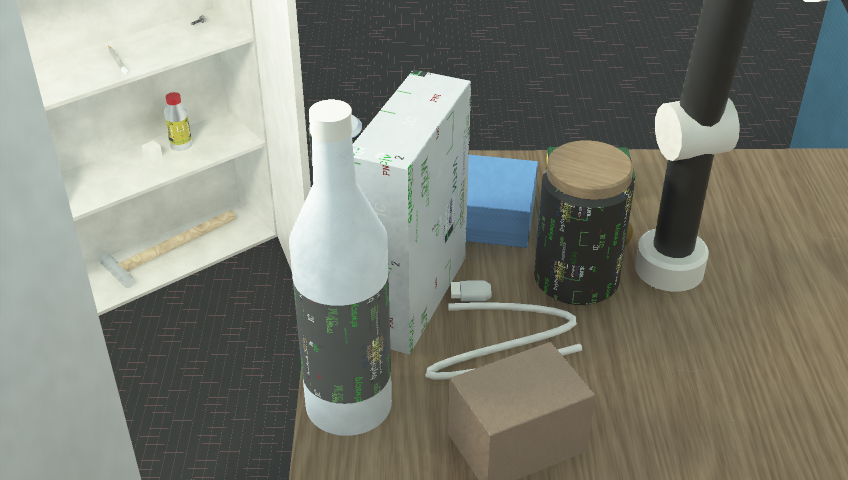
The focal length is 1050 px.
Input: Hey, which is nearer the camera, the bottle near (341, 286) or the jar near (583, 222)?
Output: bottle
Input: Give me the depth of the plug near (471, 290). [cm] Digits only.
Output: 103
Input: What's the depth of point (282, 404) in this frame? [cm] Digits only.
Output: 198
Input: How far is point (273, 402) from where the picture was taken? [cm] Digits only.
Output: 199
